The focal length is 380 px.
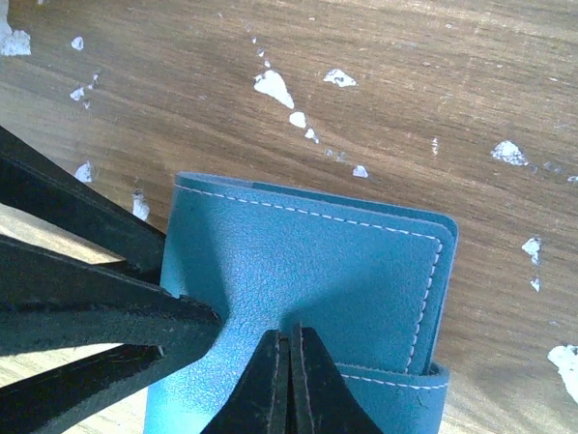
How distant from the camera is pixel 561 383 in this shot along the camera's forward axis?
0.100 meters

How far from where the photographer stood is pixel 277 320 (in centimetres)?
9.6

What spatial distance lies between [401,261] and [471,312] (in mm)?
33

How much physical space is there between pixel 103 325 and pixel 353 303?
55mm

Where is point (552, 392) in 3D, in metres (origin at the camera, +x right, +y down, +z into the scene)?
(0.072, 0.048, 0.101)

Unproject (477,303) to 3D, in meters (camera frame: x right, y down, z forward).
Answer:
(0.052, 0.024, 0.103)

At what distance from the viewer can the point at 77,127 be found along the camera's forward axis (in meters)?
0.125

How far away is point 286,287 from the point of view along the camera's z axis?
95 mm

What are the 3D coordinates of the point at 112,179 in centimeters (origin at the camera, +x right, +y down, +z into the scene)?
(-5.8, -1.2, 12.4)

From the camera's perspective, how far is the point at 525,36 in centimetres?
9.6

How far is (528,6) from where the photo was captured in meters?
0.095

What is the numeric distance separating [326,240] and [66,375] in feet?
0.213

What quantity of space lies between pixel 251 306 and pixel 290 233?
0.022 metres

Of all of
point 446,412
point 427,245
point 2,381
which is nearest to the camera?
point 427,245

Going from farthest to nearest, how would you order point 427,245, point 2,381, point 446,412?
point 2,381
point 446,412
point 427,245

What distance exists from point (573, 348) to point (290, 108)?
0.331 feet

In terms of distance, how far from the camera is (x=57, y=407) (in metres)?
0.075

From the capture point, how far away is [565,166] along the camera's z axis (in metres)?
0.096

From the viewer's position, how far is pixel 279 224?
0.094 metres

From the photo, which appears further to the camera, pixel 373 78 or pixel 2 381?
pixel 2 381

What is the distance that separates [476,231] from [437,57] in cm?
4.8

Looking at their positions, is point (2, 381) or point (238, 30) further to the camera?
point (2, 381)
